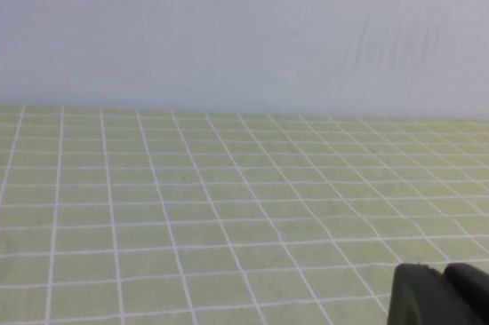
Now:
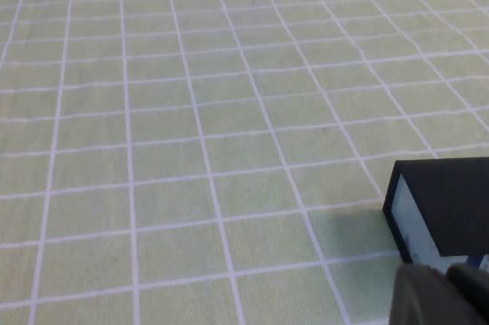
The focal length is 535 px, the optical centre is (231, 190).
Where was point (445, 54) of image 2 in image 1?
[352, 240]
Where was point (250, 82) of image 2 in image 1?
[175, 258]
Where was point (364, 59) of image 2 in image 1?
[281, 241]
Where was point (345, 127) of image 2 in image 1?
[261, 309]
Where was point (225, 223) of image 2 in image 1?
out of view
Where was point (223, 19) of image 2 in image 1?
[155, 193]
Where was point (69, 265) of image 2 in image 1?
out of view
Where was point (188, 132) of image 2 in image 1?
[109, 309]
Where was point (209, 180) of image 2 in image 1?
out of view
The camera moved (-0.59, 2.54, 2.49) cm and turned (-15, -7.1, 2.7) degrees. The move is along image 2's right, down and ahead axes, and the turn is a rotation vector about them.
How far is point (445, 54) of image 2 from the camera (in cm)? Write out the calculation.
Same point in image 1: (352, 240)
Lens distortion: small
Without the rotation = (352, 240) rotated by (15, 7.1, -2.7) degrees = (425, 90)
Parallax in y = 90 - 54 = 36 px
Pixels from centre = 90 - 190 = -100 px
Depth = (focal length * move down - pixels from centre * move ahead) / parallax = (535 * 2.54 - (-100) * 2.49) / 36 = (1358.9 - (-249)) / 36 = 1607.9 / 36 = 44.7 cm
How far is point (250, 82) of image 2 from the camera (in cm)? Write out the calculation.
Same point in image 1: (175, 258)
Lens distortion: small
Without the rotation = (175, 258) rotated by (15, 7.1, -2.7) degrees = (242, 118)
Parallax in y = 118 - 82 = 36 px
Pixels from centre = 118 - 190 = -72 px
Depth = (focal length * move down - pixels from centre * move ahead) / parallax = (535 * 2.54 - (-72) * 2.49) / 36 = (1358.9 - (-179.28)) / 36 = 1538.18 / 36 = 42.7 cm
